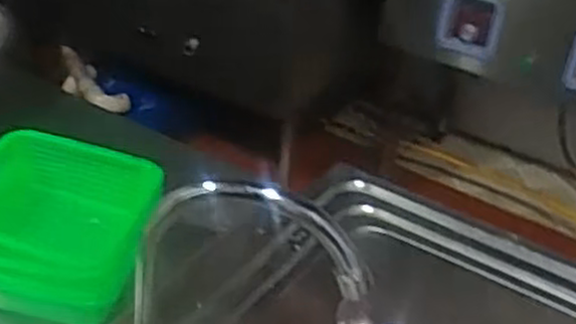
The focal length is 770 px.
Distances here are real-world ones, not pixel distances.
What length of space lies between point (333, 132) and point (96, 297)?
2035 millimetres

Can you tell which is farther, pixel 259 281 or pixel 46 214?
pixel 259 281

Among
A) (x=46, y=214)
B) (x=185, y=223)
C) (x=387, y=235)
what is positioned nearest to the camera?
(x=46, y=214)

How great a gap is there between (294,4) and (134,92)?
2.113ft

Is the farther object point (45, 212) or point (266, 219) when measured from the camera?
point (266, 219)

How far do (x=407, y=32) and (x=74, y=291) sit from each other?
156.8 centimetres

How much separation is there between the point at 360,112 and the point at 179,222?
5.864 feet

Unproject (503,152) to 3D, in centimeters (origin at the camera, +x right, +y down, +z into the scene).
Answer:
(65.4, -2.8, 248.1)

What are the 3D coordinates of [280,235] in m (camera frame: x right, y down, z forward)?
(-0.010, 0.091, 0.948)

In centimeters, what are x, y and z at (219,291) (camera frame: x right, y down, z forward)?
(-7.8, 14.6, 86.5)

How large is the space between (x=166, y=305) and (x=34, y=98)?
0.452 m

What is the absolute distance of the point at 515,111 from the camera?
221.8 centimetres

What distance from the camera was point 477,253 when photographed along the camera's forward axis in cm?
98.6

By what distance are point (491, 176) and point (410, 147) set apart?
0.272 m

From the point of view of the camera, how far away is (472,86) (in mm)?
2160

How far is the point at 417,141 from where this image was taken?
2628mm

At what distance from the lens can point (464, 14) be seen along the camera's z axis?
1983 mm

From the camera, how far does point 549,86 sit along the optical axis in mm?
2014

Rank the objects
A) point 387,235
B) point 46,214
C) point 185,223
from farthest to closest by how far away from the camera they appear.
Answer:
point 387,235, point 185,223, point 46,214

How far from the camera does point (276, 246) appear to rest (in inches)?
36.70

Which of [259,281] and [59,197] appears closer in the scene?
[59,197]

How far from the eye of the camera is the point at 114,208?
80.1 cm

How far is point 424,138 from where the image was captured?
2651 millimetres
